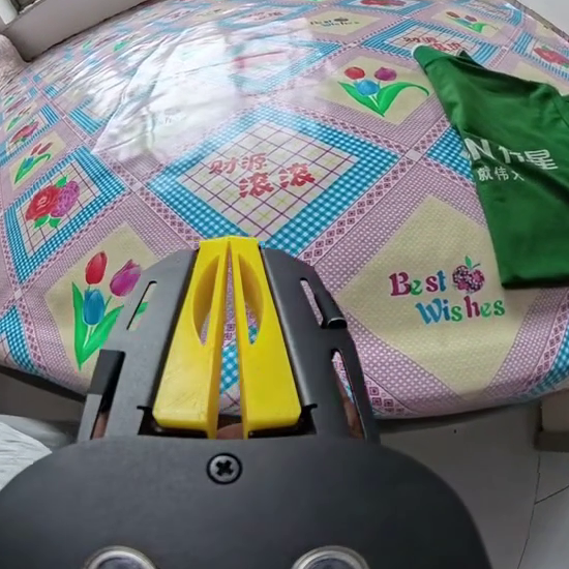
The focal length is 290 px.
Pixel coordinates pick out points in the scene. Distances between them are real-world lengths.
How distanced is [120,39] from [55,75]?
13.64 inches

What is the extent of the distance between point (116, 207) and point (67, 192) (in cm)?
14.9

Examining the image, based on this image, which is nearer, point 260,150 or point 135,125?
point 260,150

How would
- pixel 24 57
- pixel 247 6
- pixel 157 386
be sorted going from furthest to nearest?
pixel 24 57, pixel 247 6, pixel 157 386

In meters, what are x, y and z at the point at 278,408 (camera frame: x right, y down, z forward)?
(-0.001, 0.029, 0.067)

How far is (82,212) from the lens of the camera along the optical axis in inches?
14.72

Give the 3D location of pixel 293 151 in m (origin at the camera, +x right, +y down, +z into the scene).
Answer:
(0.016, -0.175, 0.362)

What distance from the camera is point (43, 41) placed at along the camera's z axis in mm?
1111

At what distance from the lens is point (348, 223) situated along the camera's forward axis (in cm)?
30.9

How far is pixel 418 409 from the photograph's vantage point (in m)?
0.25

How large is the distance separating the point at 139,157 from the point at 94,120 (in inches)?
10.86

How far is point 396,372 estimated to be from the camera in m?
0.25

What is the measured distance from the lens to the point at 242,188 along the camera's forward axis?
1.138ft

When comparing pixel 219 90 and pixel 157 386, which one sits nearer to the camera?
pixel 157 386

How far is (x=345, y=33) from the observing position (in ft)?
1.66

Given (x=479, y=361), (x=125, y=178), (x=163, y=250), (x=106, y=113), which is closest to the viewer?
(x=479, y=361)

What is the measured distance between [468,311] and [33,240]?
2.037 ft

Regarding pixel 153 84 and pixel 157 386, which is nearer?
pixel 157 386

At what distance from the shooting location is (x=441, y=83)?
0.35 m

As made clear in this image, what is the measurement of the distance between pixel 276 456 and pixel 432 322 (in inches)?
10.39

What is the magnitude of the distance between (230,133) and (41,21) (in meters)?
2.24

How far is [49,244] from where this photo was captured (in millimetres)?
358

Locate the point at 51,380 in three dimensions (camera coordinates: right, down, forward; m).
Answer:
(-0.293, 0.137, 0.289)
